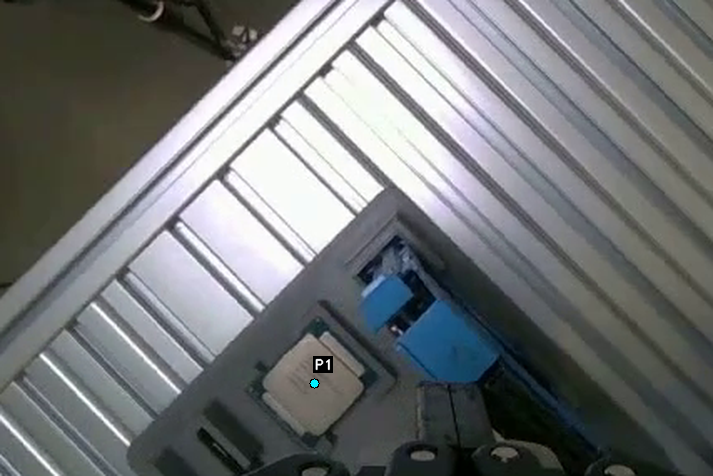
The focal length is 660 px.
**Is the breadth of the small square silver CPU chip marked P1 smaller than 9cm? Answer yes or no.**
Yes.

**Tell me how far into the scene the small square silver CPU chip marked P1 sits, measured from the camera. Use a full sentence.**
As far as I can tell, the small square silver CPU chip marked P1 is 33.6cm from the camera.

